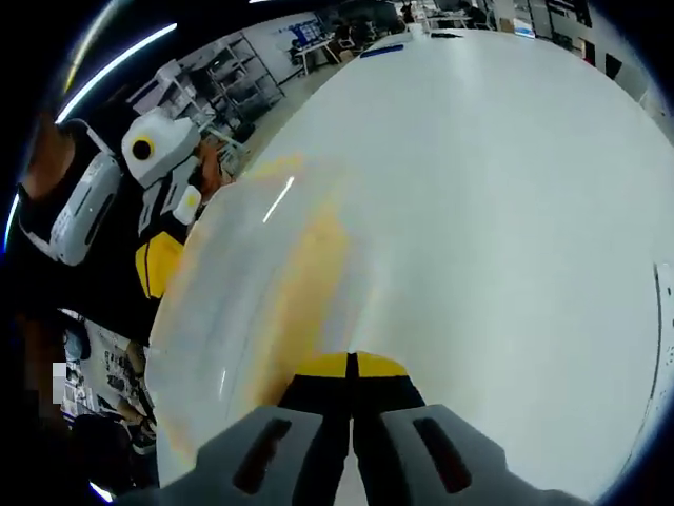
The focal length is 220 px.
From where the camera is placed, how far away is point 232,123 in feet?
9.00

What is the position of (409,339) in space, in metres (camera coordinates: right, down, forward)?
(0.039, 0.054, 0.134)

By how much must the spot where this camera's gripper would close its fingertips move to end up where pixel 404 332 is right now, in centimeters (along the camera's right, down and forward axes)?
(2.5, -0.5, 1.0)

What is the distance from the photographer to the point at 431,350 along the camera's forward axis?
0.12 metres

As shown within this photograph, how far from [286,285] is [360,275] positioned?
7.0 centimetres

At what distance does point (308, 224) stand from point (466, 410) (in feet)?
0.69

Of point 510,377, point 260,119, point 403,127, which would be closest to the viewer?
point 510,377

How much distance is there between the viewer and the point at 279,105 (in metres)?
3.07

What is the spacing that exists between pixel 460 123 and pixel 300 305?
0.27 metres

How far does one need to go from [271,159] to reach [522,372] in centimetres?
42.5

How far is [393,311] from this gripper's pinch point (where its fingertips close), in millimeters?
33

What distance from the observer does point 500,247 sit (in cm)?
13.6

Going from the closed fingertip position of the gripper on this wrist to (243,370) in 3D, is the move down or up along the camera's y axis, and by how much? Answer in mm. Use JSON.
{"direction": "down", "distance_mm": 49}

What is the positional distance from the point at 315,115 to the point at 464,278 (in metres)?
0.41

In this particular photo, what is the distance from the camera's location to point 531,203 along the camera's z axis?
0.451ft

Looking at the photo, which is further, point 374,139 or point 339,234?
point 374,139

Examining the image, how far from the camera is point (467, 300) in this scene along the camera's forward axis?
0.13 meters

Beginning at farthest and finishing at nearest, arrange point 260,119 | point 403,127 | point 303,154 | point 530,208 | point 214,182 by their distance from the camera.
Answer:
point 260,119 → point 303,154 → point 403,127 → point 214,182 → point 530,208

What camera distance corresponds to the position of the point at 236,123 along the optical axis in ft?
9.16

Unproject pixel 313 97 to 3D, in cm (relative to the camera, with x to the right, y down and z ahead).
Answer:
(-9.2, -41.0, 46.1)

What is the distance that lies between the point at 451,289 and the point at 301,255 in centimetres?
13.3

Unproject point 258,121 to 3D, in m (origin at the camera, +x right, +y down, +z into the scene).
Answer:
(-1.525, -2.273, 3.020)

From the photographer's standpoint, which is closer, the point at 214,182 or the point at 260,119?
the point at 214,182

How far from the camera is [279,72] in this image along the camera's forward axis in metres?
3.67

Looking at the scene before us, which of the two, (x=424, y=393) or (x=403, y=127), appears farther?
(x=403, y=127)

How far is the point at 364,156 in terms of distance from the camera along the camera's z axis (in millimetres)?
243

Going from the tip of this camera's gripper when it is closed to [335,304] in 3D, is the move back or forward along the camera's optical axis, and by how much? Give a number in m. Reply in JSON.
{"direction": "forward", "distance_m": 0.040}
